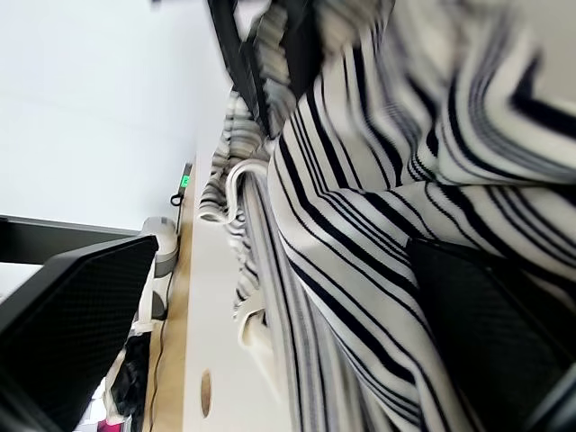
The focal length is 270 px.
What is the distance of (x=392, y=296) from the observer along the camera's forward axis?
96 millimetres

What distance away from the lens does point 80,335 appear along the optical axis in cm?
6.2

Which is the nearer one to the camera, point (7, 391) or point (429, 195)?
point (7, 391)

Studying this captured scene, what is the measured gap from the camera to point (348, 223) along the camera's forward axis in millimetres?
112

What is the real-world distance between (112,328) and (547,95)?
0.445 ft

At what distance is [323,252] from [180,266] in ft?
1.877

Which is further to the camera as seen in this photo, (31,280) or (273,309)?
(273,309)

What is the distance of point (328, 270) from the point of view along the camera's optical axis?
0.113 meters

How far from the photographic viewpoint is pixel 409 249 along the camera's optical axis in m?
0.093

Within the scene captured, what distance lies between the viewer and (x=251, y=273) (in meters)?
0.187

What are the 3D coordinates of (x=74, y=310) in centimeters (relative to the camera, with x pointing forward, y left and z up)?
(6.0, 4.7, -1.8)

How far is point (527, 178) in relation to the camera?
81mm

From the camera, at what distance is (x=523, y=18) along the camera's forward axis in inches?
3.36

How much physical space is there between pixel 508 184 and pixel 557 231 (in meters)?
0.027

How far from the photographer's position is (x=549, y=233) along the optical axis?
0.063 metres

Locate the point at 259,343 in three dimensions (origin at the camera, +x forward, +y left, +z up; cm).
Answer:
(17.1, 1.8, -7.1)

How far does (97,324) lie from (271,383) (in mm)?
126

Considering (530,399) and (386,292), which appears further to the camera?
(386,292)

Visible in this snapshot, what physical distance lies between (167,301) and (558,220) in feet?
2.476

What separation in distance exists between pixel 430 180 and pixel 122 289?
10.6cm

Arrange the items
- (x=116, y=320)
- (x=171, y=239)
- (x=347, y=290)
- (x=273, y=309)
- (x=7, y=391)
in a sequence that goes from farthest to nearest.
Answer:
(x=171, y=239)
(x=273, y=309)
(x=347, y=290)
(x=116, y=320)
(x=7, y=391)

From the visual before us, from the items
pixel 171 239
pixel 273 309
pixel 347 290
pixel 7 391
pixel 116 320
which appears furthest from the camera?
pixel 171 239

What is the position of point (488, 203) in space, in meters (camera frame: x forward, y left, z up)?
(0.085, -0.063, 0.008)
